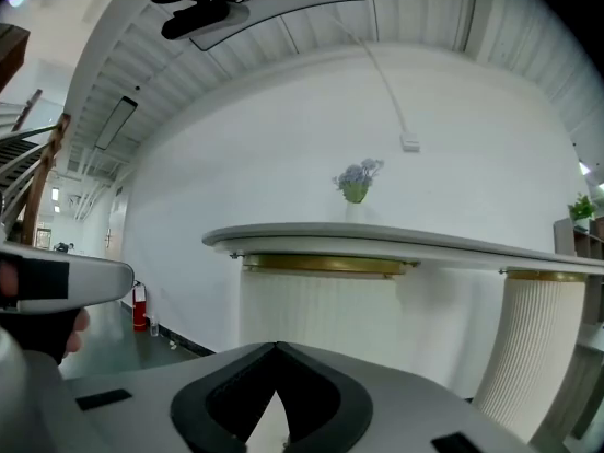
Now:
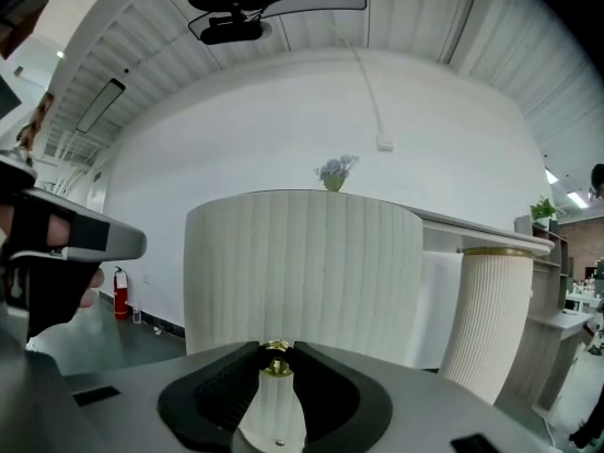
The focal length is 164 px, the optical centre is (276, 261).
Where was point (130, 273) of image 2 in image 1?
[148, 286]
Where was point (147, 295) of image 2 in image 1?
[164, 310]
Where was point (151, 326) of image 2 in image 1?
[167, 340]
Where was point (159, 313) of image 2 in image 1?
[175, 328]
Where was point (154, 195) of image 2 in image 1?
[171, 210]
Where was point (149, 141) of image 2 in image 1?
[165, 156]
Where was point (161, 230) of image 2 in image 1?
[177, 245]
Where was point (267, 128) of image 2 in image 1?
[280, 135]
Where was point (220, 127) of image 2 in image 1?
[232, 138]
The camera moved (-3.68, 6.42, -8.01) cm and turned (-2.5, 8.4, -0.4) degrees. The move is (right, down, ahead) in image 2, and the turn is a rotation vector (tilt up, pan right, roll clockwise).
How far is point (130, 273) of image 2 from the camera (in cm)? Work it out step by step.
Match in image 1: (148, 286)
Lens distortion: too large to triangulate
Estimated depth ~ 127.7 cm
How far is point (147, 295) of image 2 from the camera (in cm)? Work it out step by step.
Match in image 1: (164, 310)
Lens distortion: too large to triangulate
Estimated depth ~ 120.1 cm
